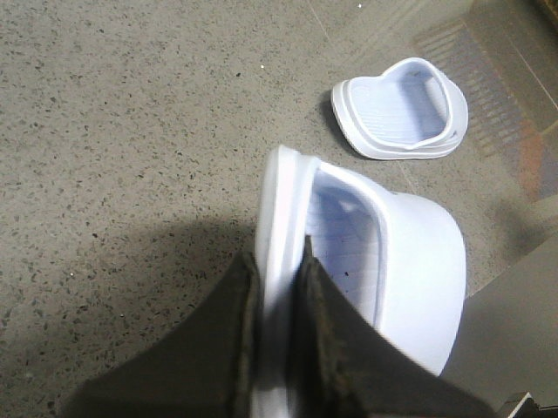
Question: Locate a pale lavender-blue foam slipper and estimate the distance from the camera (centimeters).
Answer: <410, 262>, 16.4 centimetres

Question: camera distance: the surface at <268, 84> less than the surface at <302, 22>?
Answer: yes

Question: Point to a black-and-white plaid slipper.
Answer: I can't answer that: there isn't a black-and-white plaid slipper in the photo.

